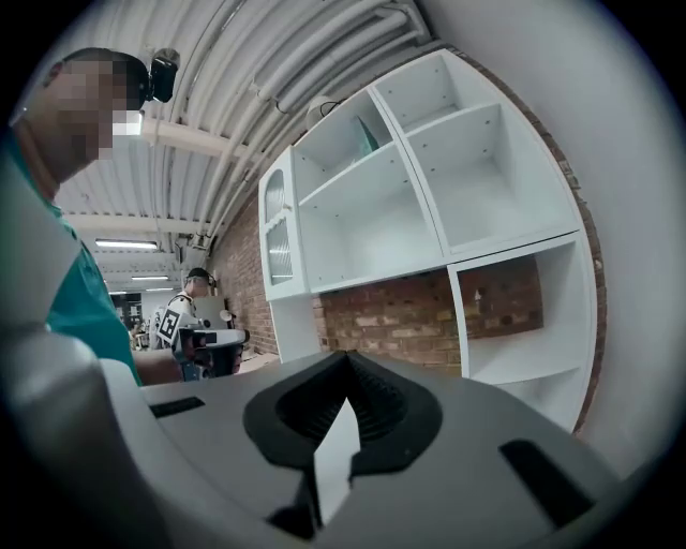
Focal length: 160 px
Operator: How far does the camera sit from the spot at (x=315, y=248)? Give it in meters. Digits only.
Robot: 0.582
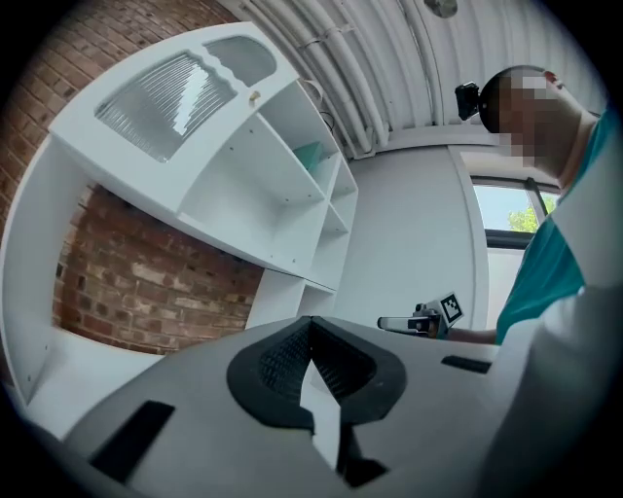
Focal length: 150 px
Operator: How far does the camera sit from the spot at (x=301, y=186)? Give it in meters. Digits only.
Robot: 0.539
